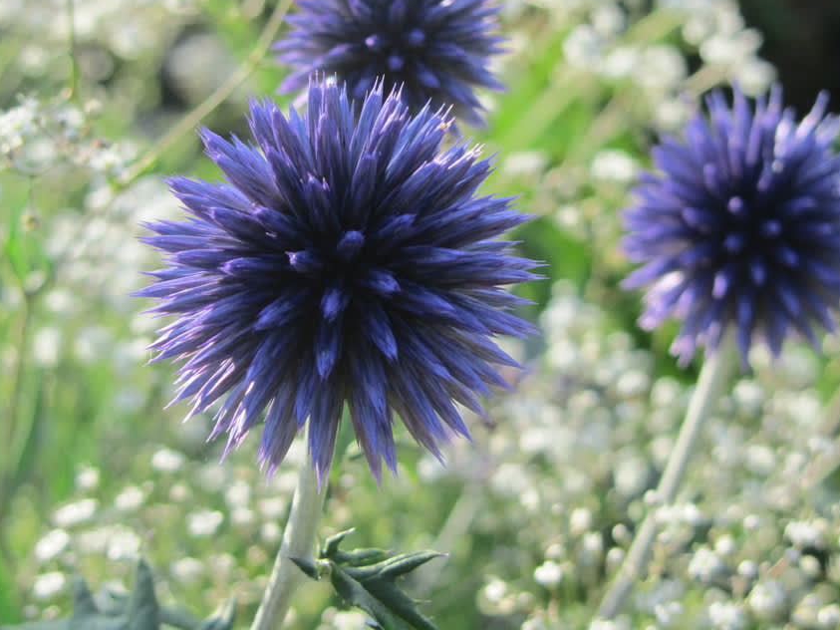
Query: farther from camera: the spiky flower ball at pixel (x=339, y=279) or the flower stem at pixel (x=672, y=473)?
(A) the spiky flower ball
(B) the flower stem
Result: B
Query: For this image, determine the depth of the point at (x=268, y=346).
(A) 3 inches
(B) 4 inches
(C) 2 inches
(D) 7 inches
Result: D
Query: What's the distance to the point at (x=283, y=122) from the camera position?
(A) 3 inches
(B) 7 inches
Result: B
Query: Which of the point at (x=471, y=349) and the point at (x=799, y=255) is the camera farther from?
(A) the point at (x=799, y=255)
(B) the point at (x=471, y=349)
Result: A
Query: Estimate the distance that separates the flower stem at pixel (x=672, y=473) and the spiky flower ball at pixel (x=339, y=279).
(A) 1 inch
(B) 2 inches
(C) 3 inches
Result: C
